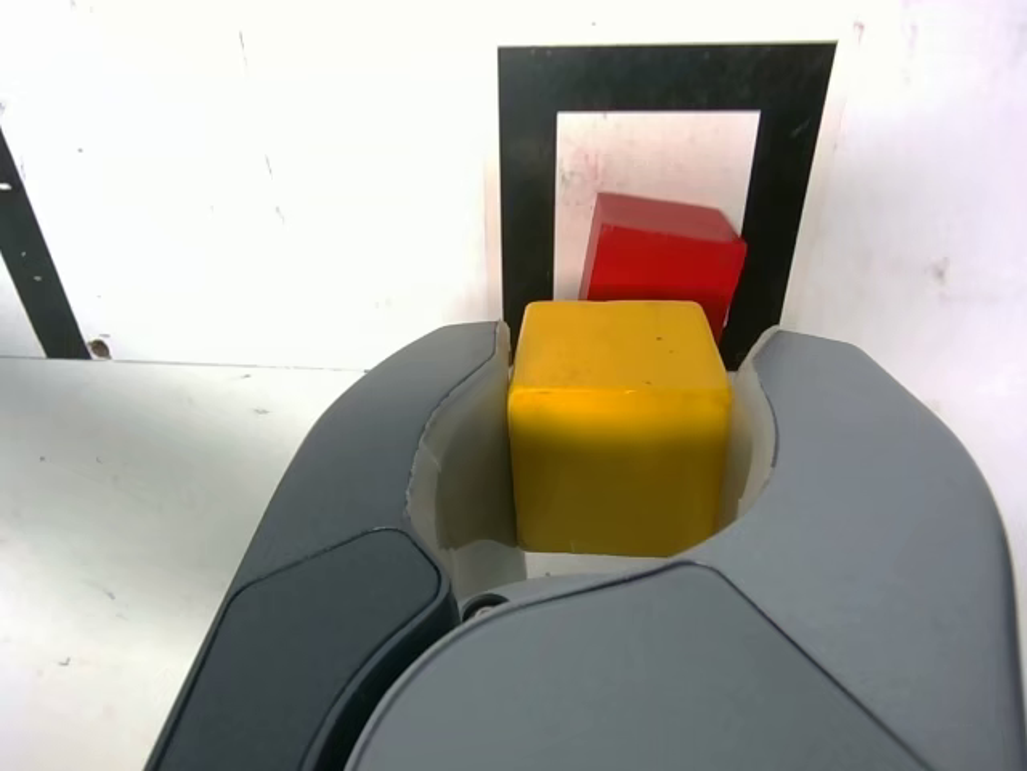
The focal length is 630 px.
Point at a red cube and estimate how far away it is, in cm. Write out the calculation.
Location: (653, 249)
Opposite edges: (590, 236), (736, 280)
Size in pixels = √((736 − 590)² + (280 − 236)²) = 152 px
Real size ≈ 4.2 cm
Depth = focal length × real size ÷ size in pixels = 630 × 4.2 ÷ 152 = 17.4 cm
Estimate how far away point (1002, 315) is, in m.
0.210
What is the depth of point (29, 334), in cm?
25.0
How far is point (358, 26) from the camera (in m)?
0.186
